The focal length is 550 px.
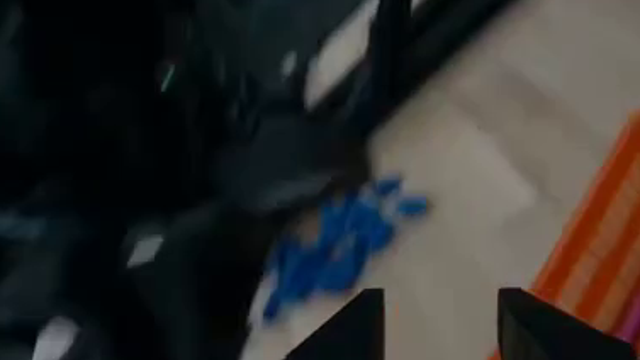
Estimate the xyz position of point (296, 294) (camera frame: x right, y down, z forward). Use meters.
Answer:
(-0.016, 0.080, 0.387)

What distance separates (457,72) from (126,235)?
277 mm

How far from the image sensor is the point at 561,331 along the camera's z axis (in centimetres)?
7.7

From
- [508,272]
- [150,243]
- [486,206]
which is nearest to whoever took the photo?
[150,243]

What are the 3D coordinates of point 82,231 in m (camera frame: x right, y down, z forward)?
(-0.083, 0.019, 0.209)

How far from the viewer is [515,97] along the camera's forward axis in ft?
1.132

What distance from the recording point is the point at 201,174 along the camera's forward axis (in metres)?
0.206

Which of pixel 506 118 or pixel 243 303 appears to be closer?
pixel 243 303

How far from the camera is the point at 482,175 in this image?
1.079 feet

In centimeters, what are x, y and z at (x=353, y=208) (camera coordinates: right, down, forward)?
(2.5, 2.0, 38.7)

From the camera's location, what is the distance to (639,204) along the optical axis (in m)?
0.208

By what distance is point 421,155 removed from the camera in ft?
1.251

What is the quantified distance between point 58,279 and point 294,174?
0.097 metres

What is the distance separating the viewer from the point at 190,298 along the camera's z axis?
19.3 cm

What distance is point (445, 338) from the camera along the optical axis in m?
0.284

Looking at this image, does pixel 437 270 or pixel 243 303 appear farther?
pixel 437 270

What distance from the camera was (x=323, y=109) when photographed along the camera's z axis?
474 millimetres

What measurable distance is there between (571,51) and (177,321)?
27.8cm

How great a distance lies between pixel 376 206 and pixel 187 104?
0.183m

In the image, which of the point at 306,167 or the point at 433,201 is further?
the point at 433,201

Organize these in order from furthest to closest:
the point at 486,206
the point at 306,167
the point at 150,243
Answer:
1. the point at 486,206
2. the point at 150,243
3. the point at 306,167

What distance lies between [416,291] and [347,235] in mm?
78

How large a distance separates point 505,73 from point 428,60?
0.221 feet
